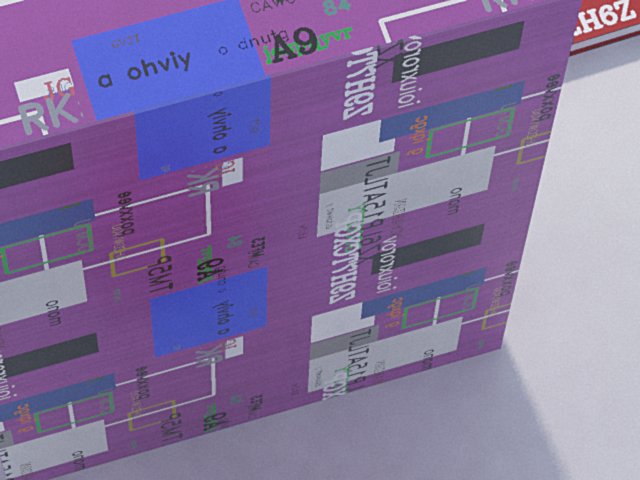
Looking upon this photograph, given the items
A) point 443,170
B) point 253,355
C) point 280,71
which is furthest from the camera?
point 253,355

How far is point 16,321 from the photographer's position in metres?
0.889

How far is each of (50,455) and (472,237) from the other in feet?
0.641

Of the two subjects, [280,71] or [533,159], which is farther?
[533,159]

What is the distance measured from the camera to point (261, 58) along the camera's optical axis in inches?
31.09

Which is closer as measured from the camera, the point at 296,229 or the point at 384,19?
the point at 384,19

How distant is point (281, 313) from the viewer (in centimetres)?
95.7

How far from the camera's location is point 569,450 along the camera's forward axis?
1.047 m

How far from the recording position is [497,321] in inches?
40.76

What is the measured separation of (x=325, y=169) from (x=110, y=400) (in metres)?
0.170

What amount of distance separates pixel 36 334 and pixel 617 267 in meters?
0.290

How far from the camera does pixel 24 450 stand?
99.8cm

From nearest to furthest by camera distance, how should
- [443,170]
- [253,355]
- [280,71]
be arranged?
[280,71]
[443,170]
[253,355]

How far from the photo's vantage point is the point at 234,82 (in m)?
0.786

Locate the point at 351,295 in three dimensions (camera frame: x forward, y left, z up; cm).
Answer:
(96.3, -1.2, -2.1)

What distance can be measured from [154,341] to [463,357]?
0.169m

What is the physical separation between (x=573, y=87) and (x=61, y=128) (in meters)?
0.393

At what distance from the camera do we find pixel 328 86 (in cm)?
80.5

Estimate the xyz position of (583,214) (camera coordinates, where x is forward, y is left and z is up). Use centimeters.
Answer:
(109.3, -11.3, 1.1)

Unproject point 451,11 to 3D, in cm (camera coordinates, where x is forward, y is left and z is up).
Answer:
(79.9, -4.1, 7.2)

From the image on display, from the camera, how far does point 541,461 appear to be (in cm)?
104.5

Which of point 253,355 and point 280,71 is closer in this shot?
point 280,71

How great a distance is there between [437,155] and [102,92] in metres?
0.143
